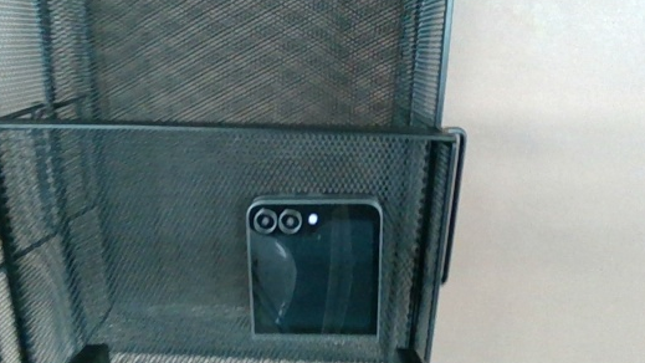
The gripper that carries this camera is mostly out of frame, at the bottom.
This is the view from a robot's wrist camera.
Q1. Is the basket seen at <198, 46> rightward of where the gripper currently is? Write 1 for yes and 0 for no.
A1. 0

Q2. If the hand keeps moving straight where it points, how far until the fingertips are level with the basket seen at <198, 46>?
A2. 0.220m

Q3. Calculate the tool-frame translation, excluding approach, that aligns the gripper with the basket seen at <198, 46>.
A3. left 0.055m / up 0.140m

